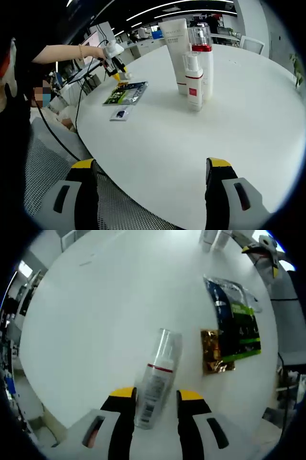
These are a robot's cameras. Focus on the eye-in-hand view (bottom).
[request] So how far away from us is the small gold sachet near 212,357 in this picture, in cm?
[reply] About 12.3cm from the camera.
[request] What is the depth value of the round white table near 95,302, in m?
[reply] Close to 0.142m.
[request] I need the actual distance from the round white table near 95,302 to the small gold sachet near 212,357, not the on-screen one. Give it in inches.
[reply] Best guess: 8.0in.
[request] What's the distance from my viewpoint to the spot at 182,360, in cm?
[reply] The camera is 12.7cm from the spot at 182,360.
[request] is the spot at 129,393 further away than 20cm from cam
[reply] no
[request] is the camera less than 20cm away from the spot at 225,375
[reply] yes
